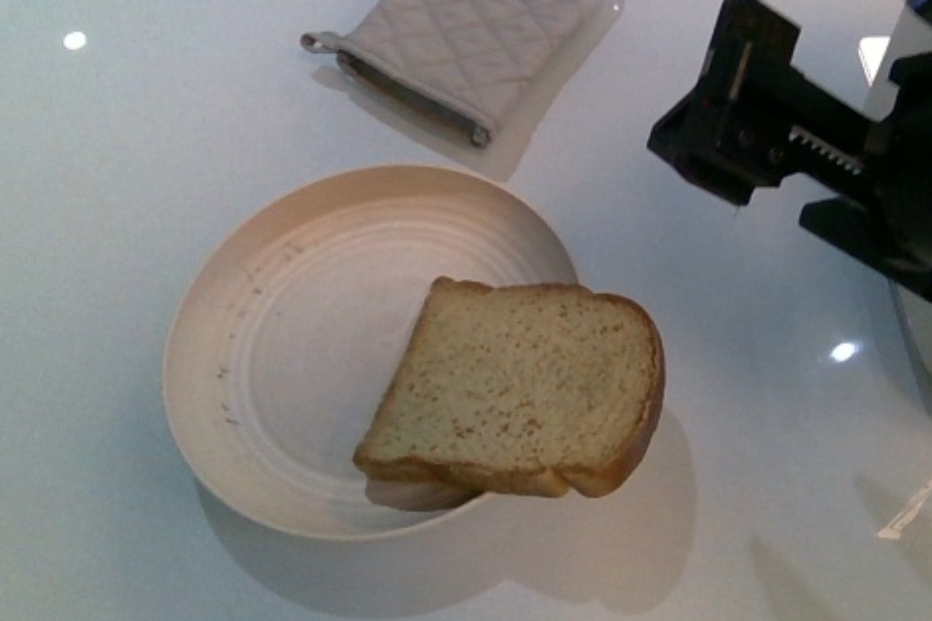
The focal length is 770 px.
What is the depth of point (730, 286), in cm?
48.7
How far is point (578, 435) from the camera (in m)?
0.350
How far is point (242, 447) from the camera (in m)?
0.404
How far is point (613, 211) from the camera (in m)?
0.528
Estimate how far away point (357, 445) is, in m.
0.387
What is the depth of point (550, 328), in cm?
40.1
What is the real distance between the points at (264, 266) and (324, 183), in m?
0.082
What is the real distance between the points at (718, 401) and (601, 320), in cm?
11.2
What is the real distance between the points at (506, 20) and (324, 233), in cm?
21.9
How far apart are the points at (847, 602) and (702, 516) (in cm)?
7.9
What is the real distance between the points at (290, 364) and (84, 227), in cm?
19.1
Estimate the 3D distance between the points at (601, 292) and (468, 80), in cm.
20.4
